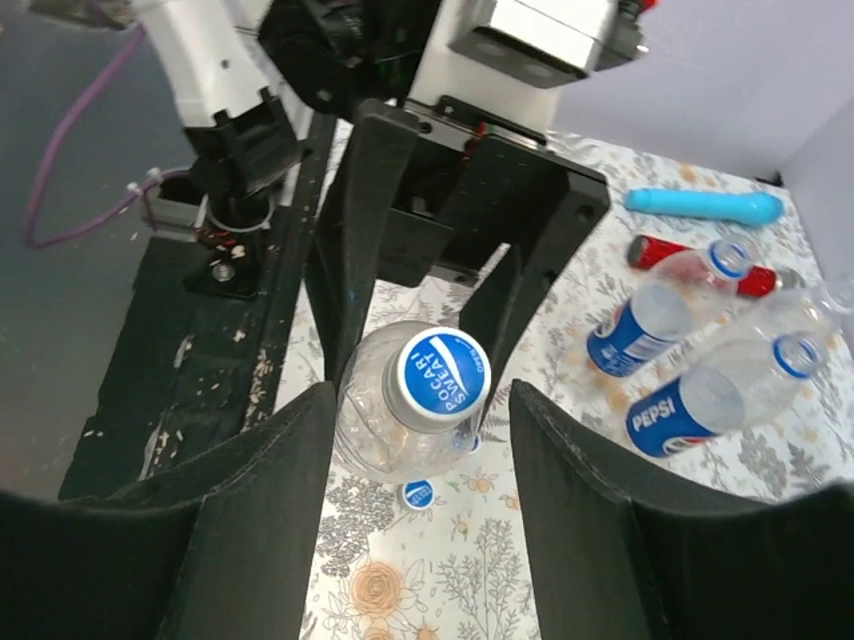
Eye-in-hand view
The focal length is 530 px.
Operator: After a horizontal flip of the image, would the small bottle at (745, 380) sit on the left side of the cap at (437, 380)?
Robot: Yes.
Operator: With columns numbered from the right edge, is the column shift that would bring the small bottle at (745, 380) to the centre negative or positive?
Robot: Positive.
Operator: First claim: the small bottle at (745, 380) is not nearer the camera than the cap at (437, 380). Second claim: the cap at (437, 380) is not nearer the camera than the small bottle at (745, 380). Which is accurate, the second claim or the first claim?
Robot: The first claim.
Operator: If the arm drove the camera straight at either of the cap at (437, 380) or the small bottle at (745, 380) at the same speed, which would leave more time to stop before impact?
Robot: The small bottle.
